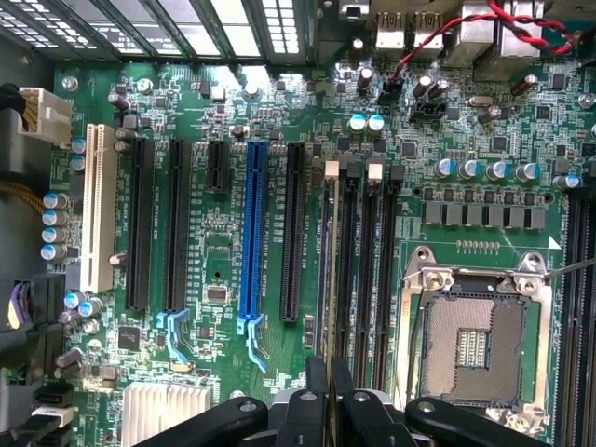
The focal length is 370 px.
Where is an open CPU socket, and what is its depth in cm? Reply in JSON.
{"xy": [474, 345], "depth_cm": 18.9}
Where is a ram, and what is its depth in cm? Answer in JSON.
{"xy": [331, 270], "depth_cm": 18.3}
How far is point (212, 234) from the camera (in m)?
0.20
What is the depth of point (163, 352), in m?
0.20
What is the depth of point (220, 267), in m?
0.20
